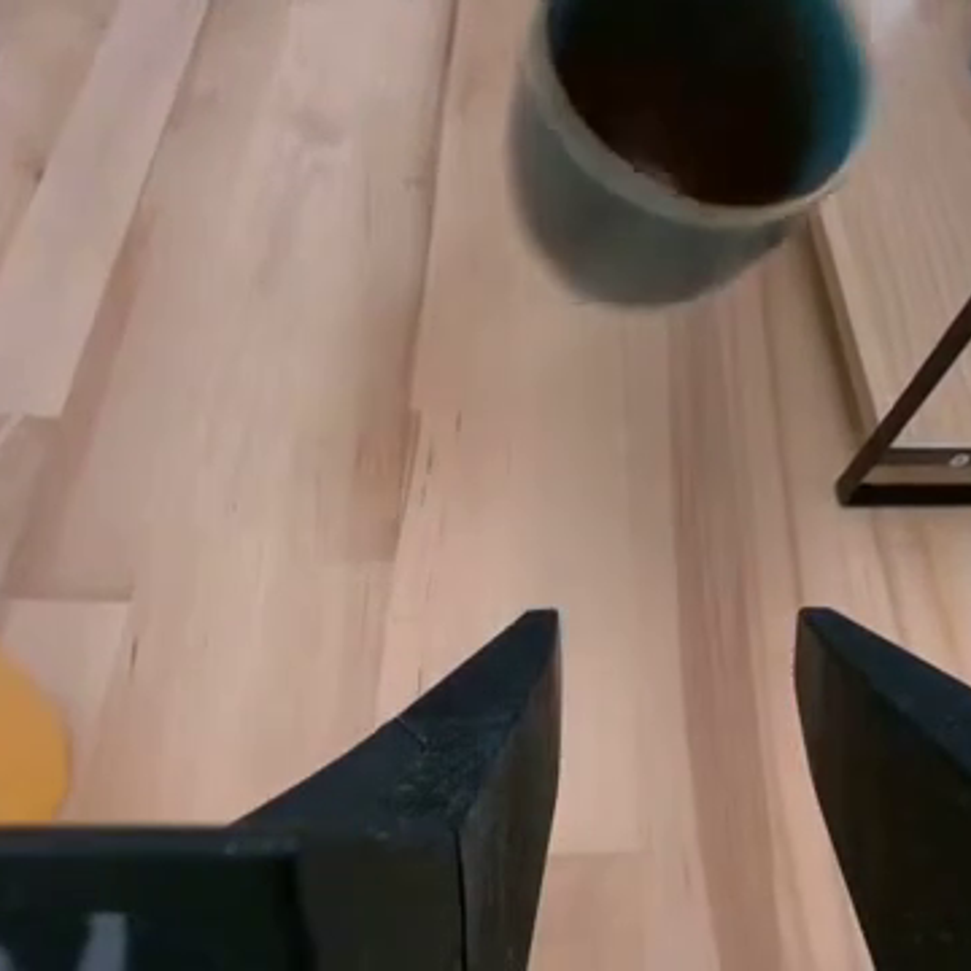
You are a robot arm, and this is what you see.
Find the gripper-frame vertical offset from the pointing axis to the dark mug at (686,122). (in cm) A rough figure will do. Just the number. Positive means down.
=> -7
